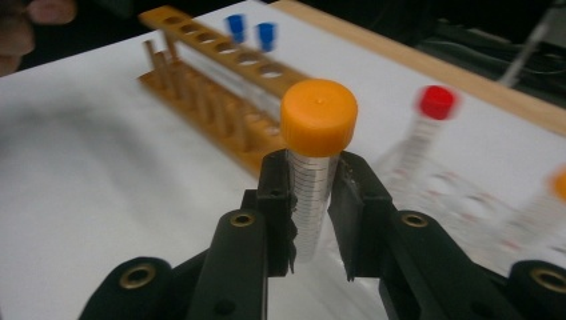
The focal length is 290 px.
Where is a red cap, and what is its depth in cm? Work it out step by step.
Pixel: (437, 104)
Edges: (423, 97), (454, 108)
Span in pixels = sqrt((454 - 423)**2 + (108 - 97)**2) = 33 px
Physical span ~ 1.8 cm
Depth = focal length * physical span / span in pixels = 290 * 1.8 / 33 = 15.8 cm
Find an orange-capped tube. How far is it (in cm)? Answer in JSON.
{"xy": [319, 106], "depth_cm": 6.2}
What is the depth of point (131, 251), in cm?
23.1
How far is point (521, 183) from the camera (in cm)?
28.3
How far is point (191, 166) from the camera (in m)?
0.292
